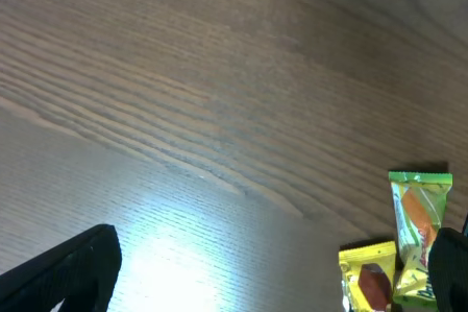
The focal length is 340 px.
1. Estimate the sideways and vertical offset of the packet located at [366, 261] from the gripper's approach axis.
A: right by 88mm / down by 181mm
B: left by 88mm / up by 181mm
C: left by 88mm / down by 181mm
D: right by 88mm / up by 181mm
A
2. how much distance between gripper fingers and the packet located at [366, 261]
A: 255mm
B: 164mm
A
